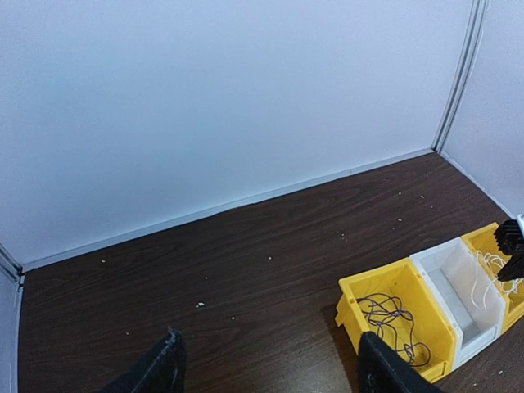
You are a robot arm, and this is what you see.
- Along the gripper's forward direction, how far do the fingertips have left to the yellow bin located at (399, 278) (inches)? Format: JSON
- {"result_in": 9.3}
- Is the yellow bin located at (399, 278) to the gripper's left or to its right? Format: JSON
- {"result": "right"}
